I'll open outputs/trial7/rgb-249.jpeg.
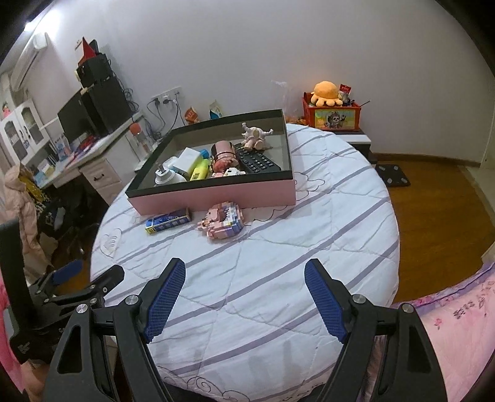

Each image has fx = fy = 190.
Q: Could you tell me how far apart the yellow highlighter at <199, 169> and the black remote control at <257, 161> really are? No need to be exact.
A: 4 in
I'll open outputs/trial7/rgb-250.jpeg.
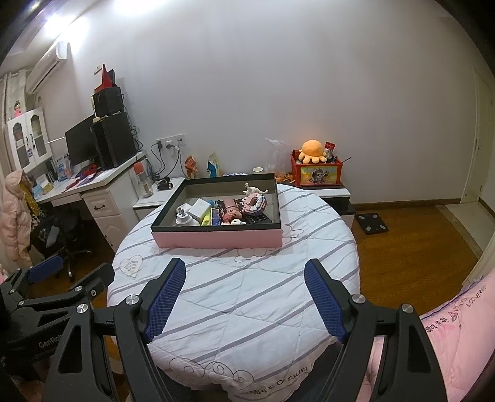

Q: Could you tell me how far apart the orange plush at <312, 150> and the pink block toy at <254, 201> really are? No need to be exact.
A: 34 in
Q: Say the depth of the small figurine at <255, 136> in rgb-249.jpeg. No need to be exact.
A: 13 in
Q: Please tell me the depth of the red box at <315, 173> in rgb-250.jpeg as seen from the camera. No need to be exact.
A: 46 in
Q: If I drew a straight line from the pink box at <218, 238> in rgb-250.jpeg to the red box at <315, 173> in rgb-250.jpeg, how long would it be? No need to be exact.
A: 38 in
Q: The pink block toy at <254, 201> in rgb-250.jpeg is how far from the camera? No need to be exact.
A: 17 in
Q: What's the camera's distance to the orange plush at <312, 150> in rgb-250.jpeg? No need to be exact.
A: 44 in
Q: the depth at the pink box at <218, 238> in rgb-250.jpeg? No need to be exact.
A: 15 in
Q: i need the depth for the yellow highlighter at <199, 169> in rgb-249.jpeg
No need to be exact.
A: 13 in
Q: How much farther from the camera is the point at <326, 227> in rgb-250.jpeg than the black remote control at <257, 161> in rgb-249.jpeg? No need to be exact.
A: 3 in
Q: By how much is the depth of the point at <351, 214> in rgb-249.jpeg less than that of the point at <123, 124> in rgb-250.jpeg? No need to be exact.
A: 34 in
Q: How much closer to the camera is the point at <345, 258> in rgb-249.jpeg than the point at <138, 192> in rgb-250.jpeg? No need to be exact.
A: 42 in
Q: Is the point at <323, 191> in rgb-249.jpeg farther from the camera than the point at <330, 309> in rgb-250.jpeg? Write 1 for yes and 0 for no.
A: 1
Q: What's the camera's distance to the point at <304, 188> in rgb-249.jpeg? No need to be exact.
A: 11 in
